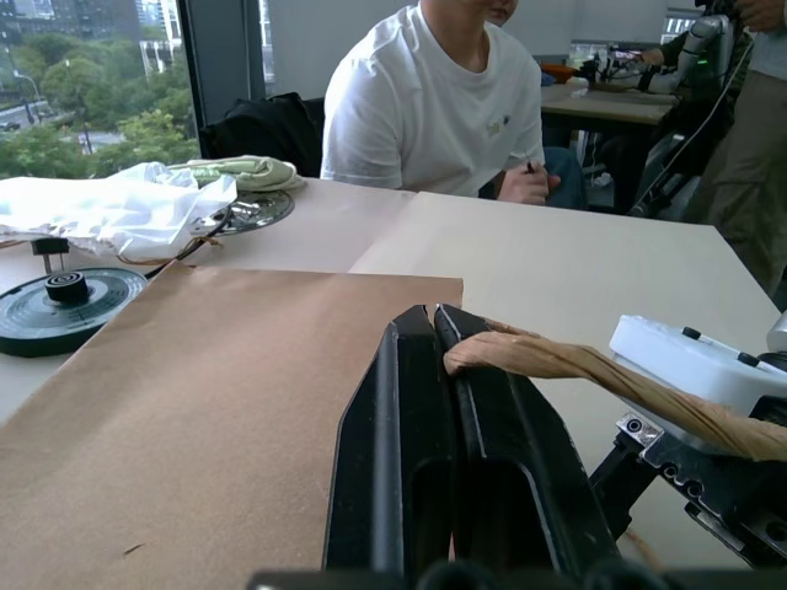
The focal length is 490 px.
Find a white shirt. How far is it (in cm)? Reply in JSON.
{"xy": [429, 100], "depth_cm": 80.4}
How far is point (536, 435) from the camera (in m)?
0.06
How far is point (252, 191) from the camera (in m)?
0.65
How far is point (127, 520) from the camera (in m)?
0.13
